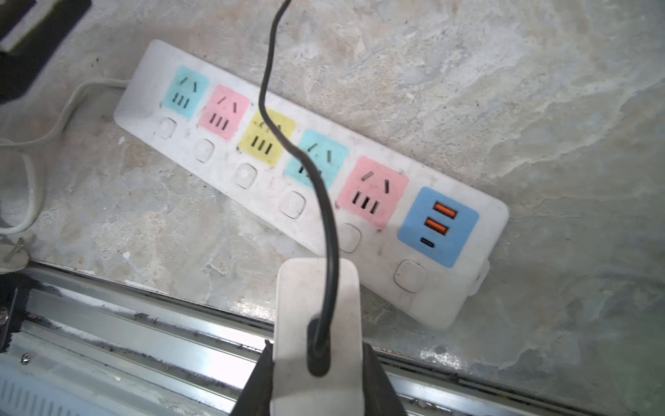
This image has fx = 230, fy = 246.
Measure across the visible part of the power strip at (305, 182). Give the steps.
Real size ≈ 7.7 cm
Edges: (282, 232), (334, 122)
Size in the image = √((334 − 282)² + (232 − 122)²) = 122 px
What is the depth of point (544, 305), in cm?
14.4
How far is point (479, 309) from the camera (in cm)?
15.2
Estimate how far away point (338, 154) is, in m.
0.153
